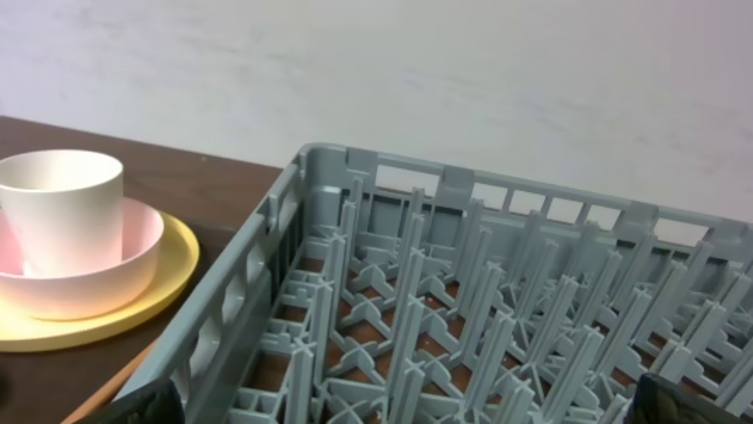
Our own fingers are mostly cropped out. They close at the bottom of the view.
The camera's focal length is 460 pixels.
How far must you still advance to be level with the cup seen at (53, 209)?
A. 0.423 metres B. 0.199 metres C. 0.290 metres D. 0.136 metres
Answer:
B
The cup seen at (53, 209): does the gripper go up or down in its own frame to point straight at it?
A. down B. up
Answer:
A
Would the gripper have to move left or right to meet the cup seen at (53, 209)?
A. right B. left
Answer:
B
